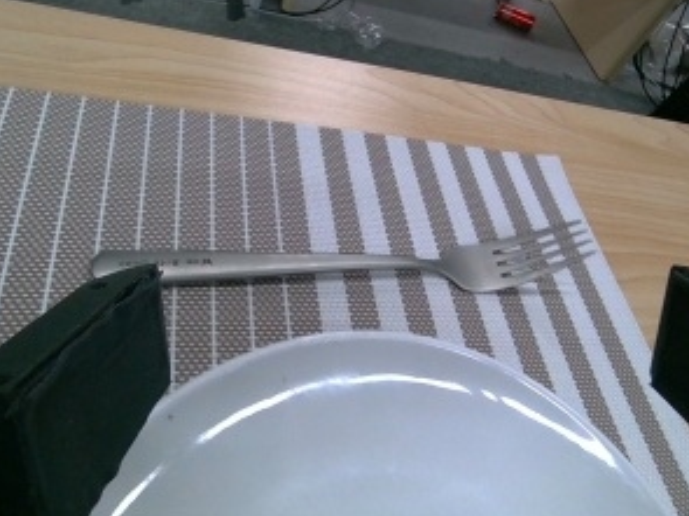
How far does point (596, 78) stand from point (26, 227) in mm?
2013

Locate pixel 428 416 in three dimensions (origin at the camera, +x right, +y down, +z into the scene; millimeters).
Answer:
(27, 51, 164)

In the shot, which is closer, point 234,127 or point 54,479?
point 54,479

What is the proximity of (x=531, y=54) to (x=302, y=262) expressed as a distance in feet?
6.002

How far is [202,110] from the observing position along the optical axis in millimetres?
225

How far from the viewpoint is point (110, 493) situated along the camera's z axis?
0.394 ft

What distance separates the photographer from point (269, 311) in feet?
0.592

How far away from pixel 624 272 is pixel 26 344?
255 millimetres

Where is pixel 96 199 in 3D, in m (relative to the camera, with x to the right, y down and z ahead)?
(-0.089, -0.021, 0.186)

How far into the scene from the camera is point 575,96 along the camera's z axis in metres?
1.665

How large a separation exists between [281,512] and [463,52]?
1683 millimetres

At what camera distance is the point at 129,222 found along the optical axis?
7.26 inches

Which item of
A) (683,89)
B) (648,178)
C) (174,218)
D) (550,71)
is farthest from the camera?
(550,71)

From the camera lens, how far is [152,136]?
0.687 ft

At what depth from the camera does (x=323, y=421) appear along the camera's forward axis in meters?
0.154

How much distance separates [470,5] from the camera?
5.924 feet

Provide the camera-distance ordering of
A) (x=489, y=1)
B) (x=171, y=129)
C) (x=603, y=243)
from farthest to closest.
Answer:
(x=489, y=1) → (x=603, y=243) → (x=171, y=129)

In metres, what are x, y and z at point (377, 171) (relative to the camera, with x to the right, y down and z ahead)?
(0.015, -0.040, 0.235)

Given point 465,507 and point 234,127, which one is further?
point 234,127

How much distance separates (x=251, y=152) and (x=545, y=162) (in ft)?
0.533

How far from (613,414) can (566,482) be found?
0.049 m

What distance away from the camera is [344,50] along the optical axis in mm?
1424

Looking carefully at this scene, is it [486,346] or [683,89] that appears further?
[683,89]
